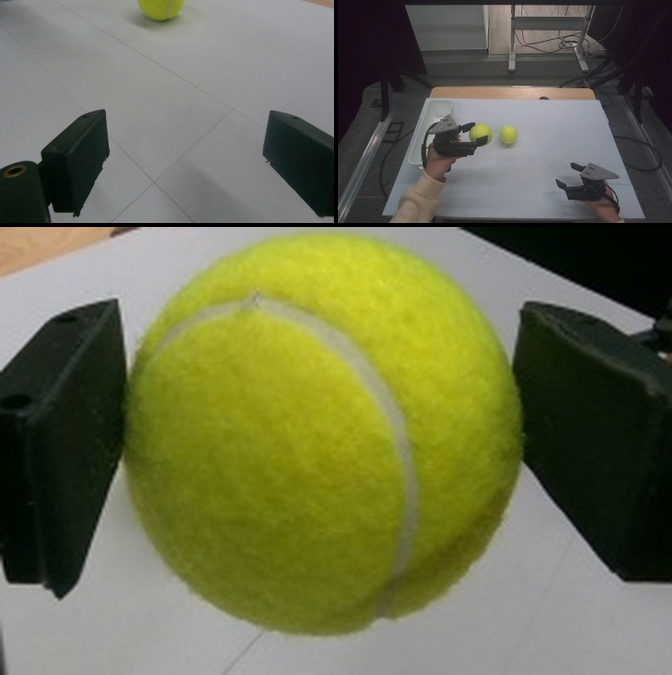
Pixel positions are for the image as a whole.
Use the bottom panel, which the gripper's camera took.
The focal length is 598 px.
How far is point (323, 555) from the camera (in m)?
0.089
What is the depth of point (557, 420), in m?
0.096
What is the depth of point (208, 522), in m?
0.093
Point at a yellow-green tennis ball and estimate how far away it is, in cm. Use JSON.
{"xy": [318, 423], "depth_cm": 8.4}
